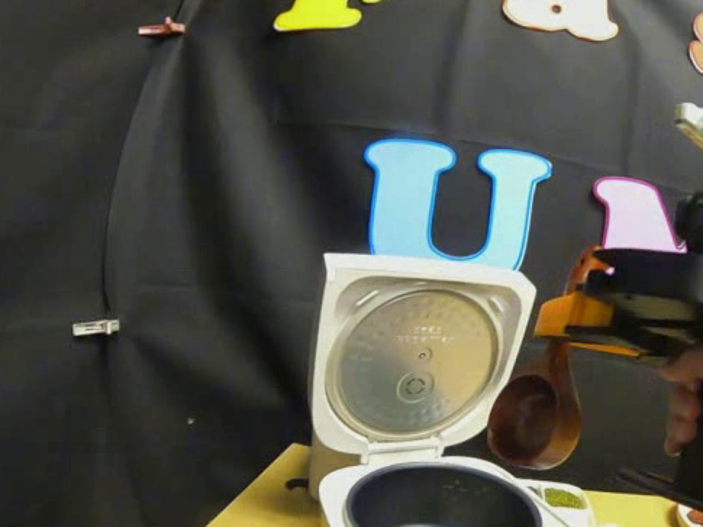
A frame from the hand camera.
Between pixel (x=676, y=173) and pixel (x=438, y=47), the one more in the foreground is pixel (x=676, y=173).
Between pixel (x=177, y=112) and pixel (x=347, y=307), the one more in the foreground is pixel (x=347, y=307).
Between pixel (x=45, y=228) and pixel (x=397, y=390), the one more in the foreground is pixel (x=397, y=390).
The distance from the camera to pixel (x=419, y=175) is 0.820 metres.
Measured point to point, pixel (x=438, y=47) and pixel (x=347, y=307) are 0.680 metres apart.
